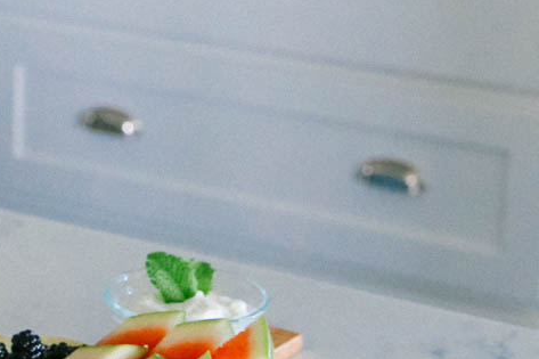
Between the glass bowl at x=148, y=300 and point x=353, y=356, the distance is 0.5 feet.
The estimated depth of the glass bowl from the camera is 5.7 feet.
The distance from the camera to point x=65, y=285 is 6.0 feet.
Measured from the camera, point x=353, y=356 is 5.7 feet away.
